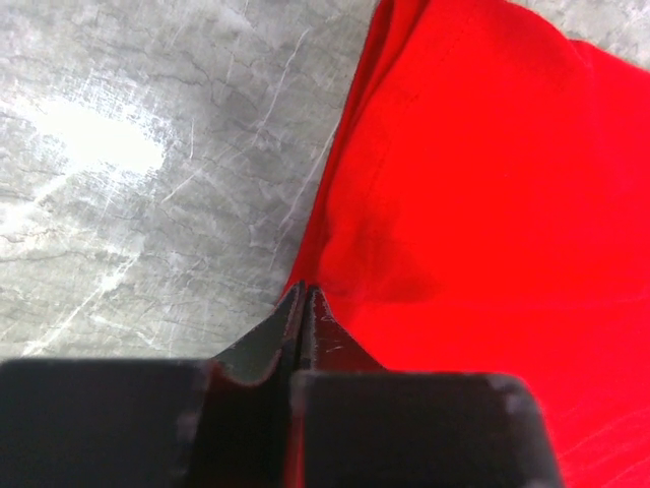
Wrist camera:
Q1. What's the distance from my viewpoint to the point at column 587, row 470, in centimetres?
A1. About 30.4 cm.

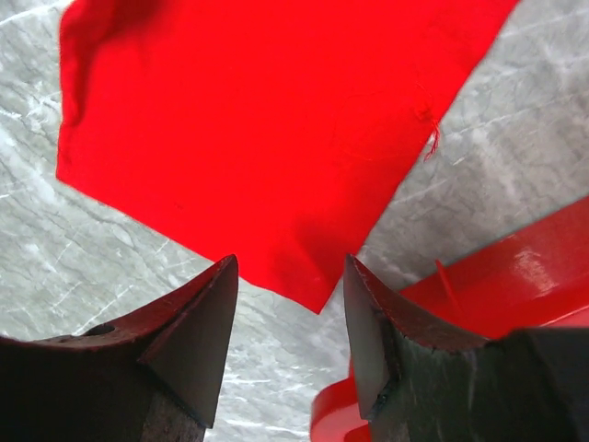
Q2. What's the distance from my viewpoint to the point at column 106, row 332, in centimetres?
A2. About 7.3 cm.

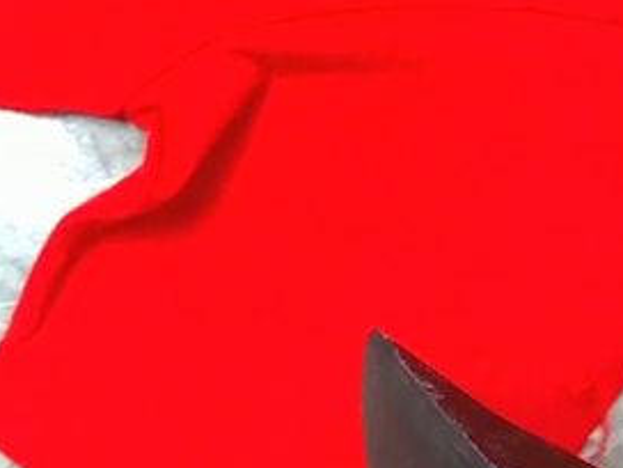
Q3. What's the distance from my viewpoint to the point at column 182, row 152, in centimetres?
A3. About 27.1 cm.

